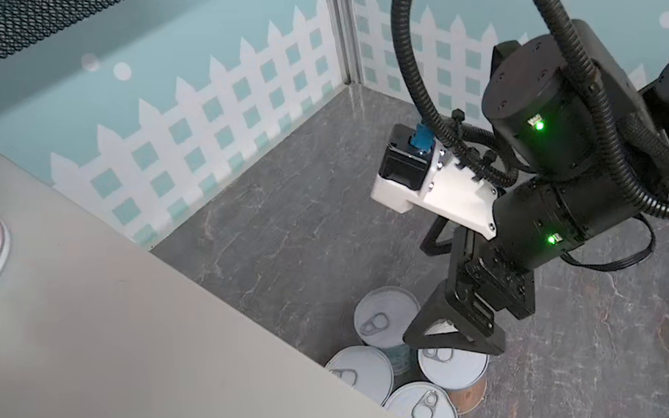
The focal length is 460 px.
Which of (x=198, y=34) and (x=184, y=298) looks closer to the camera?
(x=184, y=298)

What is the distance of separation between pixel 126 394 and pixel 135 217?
61.7 centimetres

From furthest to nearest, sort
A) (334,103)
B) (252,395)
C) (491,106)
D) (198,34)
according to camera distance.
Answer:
(334,103) > (198,34) > (491,106) > (252,395)

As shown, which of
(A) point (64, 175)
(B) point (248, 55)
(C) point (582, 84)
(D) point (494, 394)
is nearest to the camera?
(C) point (582, 84)

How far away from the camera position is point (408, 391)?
45.2 centimetres

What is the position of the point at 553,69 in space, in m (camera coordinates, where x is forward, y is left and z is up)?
(0.217, -0.110, 0.066)

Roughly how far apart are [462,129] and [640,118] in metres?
0.12

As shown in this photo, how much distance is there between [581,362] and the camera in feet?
1.59

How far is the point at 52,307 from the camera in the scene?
0.22 metres

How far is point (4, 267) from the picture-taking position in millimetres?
239

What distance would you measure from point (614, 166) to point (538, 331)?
0.35 meters

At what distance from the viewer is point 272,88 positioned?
87.3 cm

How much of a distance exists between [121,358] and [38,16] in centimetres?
33.9

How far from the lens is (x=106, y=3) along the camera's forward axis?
469 millimetres

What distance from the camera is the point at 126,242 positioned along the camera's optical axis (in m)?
0.23

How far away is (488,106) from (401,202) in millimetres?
95

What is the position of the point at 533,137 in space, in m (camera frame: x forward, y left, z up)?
(0.227, -0.104, 0.035)

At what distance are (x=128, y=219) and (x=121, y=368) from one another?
603mm

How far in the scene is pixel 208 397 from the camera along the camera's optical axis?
0.17 meters

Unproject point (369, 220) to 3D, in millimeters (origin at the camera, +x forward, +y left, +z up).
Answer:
(702, -59, -17)

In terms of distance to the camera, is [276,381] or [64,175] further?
[64,175]

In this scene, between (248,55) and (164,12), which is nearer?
(164,12)

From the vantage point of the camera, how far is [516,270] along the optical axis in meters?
0.31
